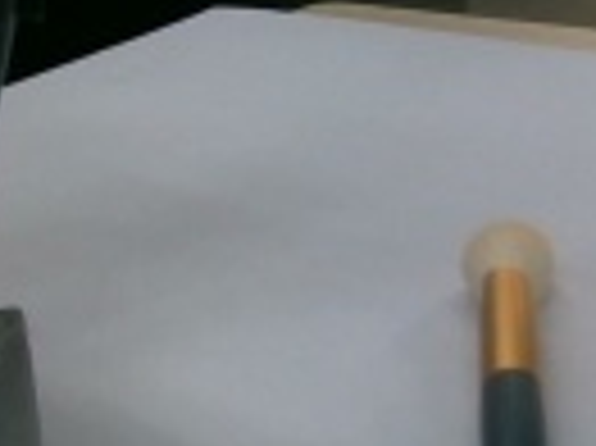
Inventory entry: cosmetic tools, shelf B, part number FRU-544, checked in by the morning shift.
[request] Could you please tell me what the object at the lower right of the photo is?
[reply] A makeup brush
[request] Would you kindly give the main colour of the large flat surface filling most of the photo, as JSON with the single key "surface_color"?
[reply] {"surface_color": "white"}
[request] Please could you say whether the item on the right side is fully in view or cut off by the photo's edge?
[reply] Cut off at the bottom
[request] Along the viewing direction, how far away is the small brush at pixel 511,416? Give it in centimetres. Just the number.
[reply] 23.8
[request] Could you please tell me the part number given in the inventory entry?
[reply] The part number is FRU-544.
